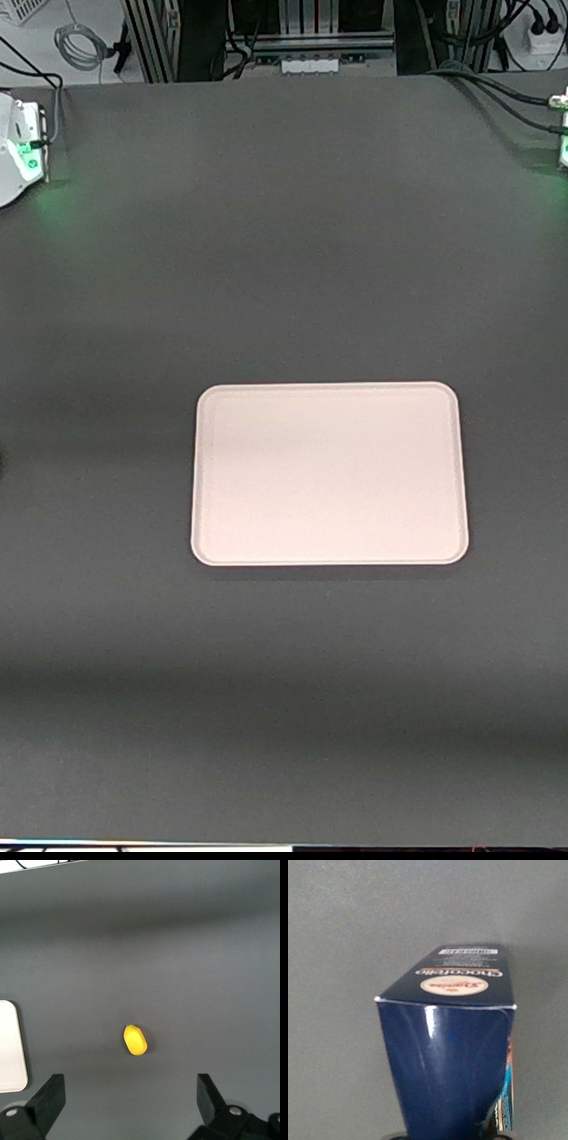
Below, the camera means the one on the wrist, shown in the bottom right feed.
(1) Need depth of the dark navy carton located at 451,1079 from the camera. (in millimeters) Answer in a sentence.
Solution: From where the picture was taken, the dark navy carton located at 451,1079 is about 92 mm away.
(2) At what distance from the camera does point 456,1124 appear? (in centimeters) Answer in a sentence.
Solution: In this image, the depth of point 456,1124 is roughly 9.8 cm.
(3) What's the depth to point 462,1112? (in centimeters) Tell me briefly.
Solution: From the lens, point 462,1112 is about 9.6 cm away.
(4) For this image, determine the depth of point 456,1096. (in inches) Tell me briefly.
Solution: The z-distance from the camera to point 456,1096 is 3.7 in.
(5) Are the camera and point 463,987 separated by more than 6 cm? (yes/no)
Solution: Yes.
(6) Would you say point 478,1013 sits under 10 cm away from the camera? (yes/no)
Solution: Yes.
